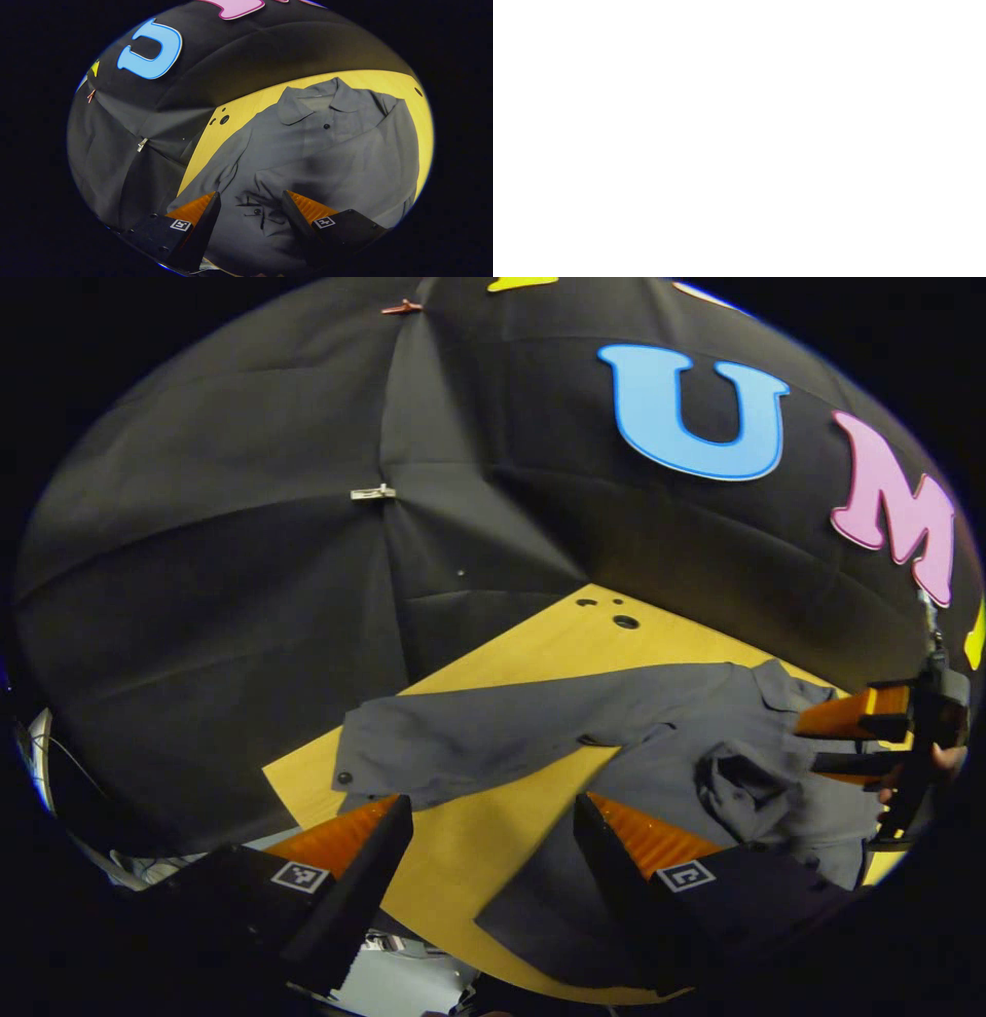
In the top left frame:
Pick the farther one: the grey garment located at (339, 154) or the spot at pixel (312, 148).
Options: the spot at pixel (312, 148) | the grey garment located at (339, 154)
the spot at pixel (312, 148)
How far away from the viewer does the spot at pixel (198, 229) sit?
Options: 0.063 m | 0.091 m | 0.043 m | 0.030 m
0.063 m
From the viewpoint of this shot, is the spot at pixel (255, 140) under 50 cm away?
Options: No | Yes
Yes
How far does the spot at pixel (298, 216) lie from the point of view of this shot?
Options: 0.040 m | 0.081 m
0.081 m
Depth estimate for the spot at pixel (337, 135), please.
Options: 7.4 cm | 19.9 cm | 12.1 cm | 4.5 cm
19.9 cm
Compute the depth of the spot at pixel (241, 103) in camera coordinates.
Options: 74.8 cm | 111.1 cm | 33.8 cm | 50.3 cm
50.3 cm
